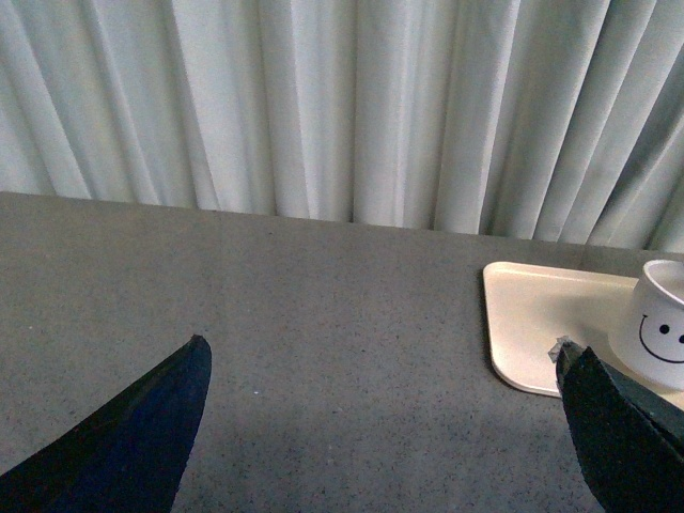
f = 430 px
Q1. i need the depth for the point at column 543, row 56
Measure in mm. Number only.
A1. 543

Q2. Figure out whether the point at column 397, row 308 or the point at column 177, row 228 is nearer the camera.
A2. point at column 397, row 308

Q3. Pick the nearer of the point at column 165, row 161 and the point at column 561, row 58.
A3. point at column 561, row 58

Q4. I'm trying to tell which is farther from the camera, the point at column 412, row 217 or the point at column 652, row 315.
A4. point at column 412, row 217

